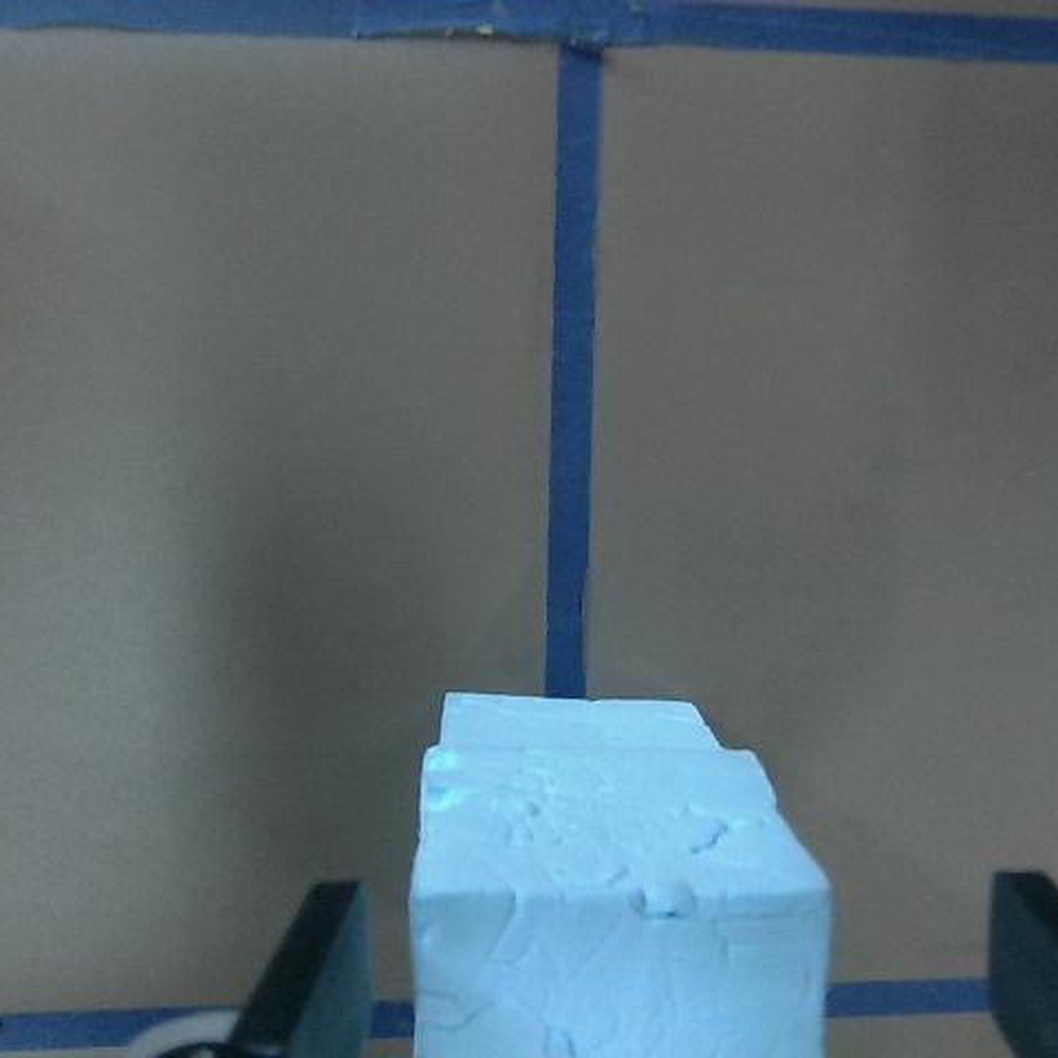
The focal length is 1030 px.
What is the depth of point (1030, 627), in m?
0.26
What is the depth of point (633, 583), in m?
0.25
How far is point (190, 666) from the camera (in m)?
0.25
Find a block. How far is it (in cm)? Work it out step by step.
Location: (618, 902)
Opposite edges: (413, 879), (825, 879)
Apparent size = 825 - 413 = 412 px
Physical size ≈ 6.9 cm
Distance = focal length · physical size / apparent size = 1030 · 6.9 / 412 = 17.2 cm
